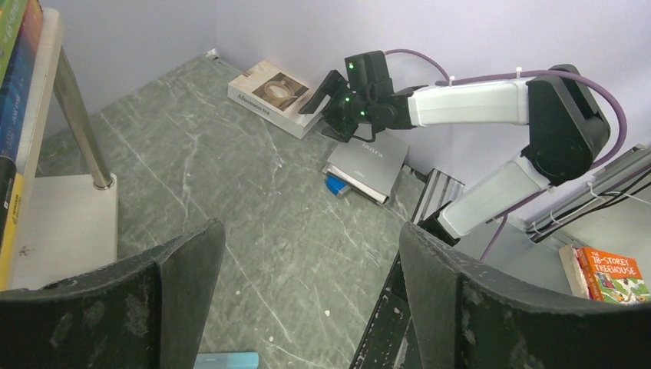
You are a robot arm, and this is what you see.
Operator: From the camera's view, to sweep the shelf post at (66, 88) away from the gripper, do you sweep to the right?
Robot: No.
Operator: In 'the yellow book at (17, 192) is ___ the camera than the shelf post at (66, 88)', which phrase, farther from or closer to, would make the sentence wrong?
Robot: Farther from.
